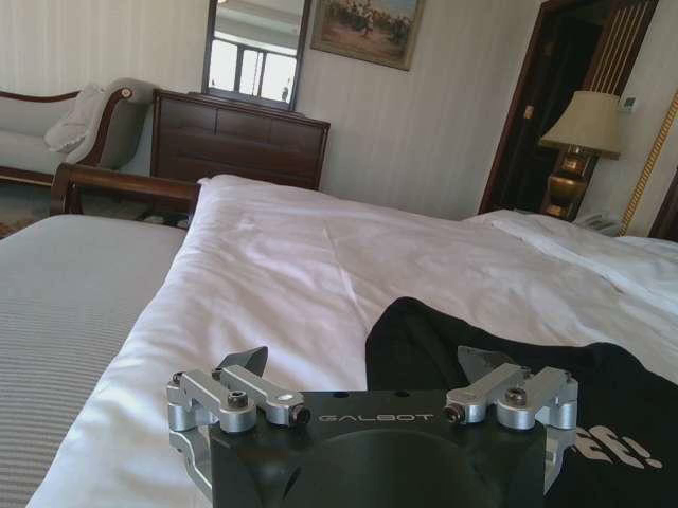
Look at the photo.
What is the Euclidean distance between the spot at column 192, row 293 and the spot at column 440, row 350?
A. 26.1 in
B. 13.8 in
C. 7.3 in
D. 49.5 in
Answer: B
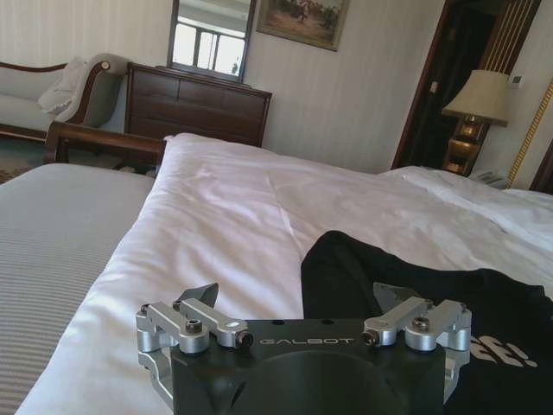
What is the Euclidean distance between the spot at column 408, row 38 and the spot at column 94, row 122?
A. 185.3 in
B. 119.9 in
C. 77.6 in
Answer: B
